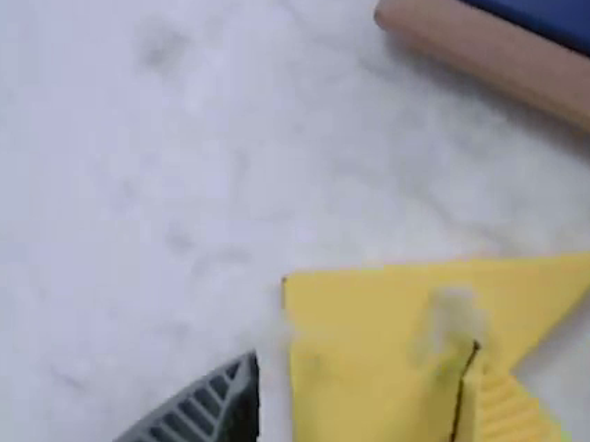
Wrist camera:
How far away does the tray at (x=544, y=71) sit from the point where this was shot?
[A] 12.8 cm [B] 6.6 cm
A
How far is the surface at (x=475, y=11) from where the picture was taken?
[A] 22.2 cm [B] 12.9 cm [C] 38.2 cm
B
Please give distance of the tray at (x=544, y=71) from the surface at (x=467, y=104).
1.6 cm
Of the surface at (x=248, y=420) and the yellow triangle at (x=378, y=363), is the latter farther from the camera?
[A] No [B] Yes
B
I want to know how far the surface at (x=467, y=104) is from the camera.
[A] 13.7 cm [B] 32.8 cm [C] 21.2 cm
A
quick check: the surface at (x=20, y=291) or the surface at (x=551, y=268) closer to cam?
[A] the surface at (x=551, y=268) [B] the surface at (x=20, y=291)
A
For this image, determine the depth of the surface at (x=324, y=268).
[A] 14.6 cm [B] 6.8 cm
A
Distance of the surface at (x=6, y=154) from the lens?
[A] 18.0 cm [B] 27.5 cm
A
